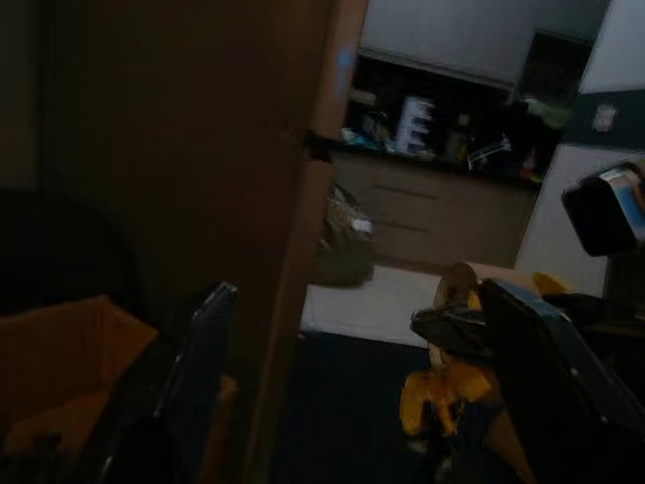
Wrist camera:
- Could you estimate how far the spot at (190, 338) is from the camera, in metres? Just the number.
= 0.081
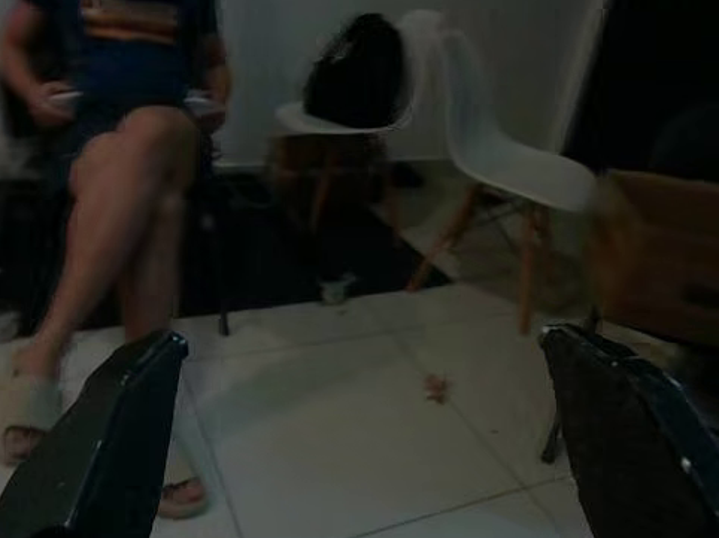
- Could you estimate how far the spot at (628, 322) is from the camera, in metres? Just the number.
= 0.979
